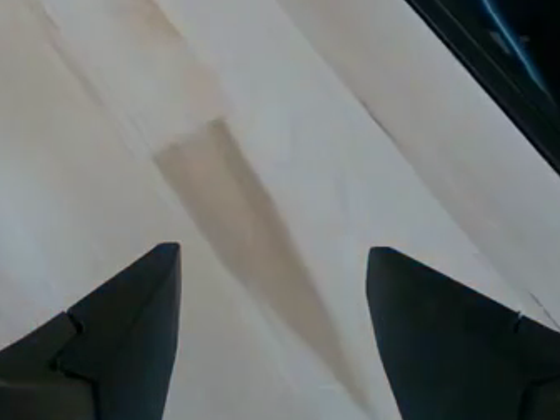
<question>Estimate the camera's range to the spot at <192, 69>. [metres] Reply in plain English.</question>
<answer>I'd say 0.208m.</answer>
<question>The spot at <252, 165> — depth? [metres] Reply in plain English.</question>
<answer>0.202m, roughly.</answer>
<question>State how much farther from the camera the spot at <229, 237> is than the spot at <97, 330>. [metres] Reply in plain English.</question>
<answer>Just about 0.123m.</answer>
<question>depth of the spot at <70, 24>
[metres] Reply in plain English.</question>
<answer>Close to 0.202m.</answer>
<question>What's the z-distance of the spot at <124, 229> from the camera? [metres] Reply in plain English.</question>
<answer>I'd say 0.184m.</answer>
